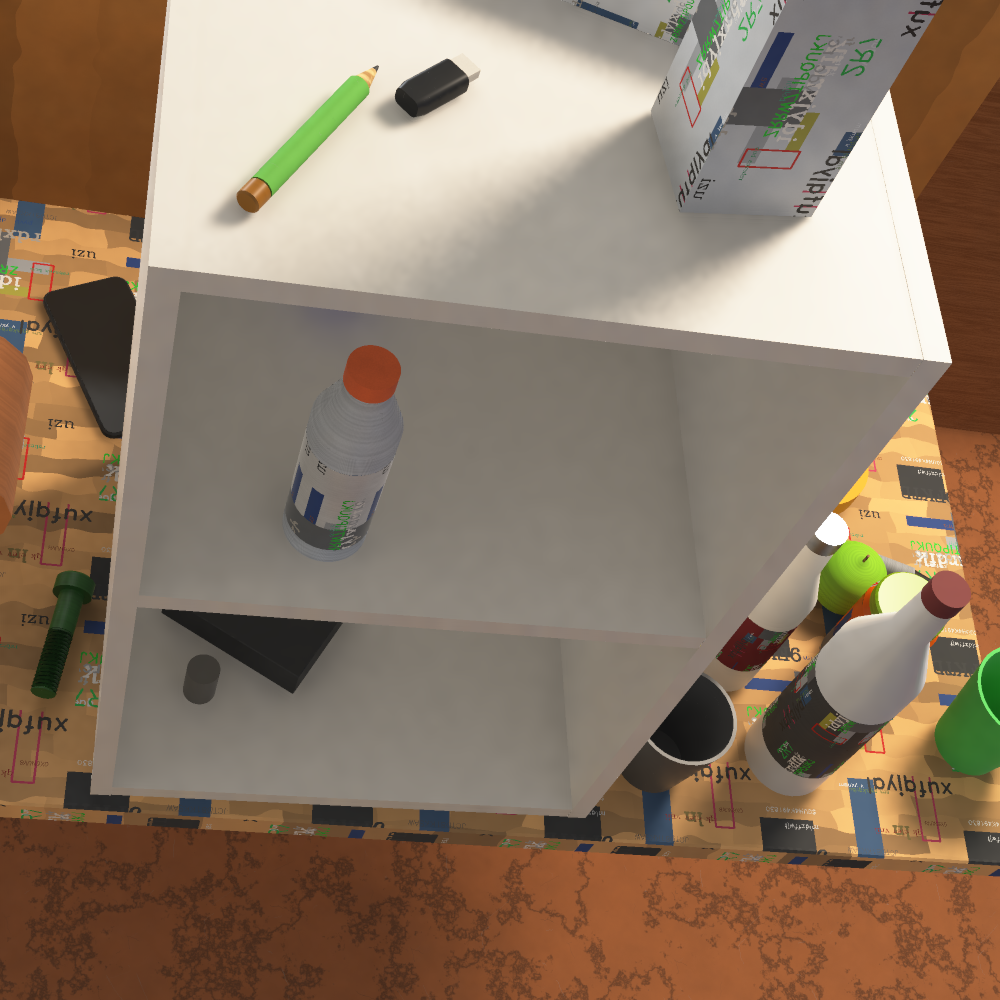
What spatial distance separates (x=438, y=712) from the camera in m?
1.337

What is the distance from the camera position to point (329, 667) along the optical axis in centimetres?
133.4

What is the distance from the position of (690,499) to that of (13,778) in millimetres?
549

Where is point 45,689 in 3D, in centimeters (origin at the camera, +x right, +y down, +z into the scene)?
(-34.5, 14.4, 125.7)

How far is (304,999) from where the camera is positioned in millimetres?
2050

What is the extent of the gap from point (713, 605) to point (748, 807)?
377 mm

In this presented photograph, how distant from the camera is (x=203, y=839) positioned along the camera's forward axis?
2123 mm

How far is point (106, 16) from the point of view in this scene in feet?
5.000

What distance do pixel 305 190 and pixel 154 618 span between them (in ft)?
2.046

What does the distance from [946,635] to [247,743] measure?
65.5 centimetres

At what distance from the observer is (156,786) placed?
1247 mm

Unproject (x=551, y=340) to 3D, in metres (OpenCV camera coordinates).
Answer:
(0.036, -0.112, 1.165)

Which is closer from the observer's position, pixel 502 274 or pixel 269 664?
pixel 502 274

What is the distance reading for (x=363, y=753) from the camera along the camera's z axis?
1302 millimetres

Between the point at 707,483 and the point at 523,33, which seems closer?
the point at 523,33

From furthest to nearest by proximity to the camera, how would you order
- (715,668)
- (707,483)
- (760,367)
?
(715,668) > (707,483) > (760,367)

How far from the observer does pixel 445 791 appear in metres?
1.303
